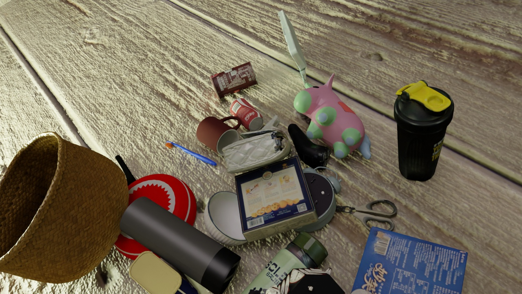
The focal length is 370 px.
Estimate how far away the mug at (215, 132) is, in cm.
94.0
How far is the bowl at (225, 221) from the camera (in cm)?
77.0
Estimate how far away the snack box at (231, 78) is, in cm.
105.3
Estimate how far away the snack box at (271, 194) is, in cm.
74.7
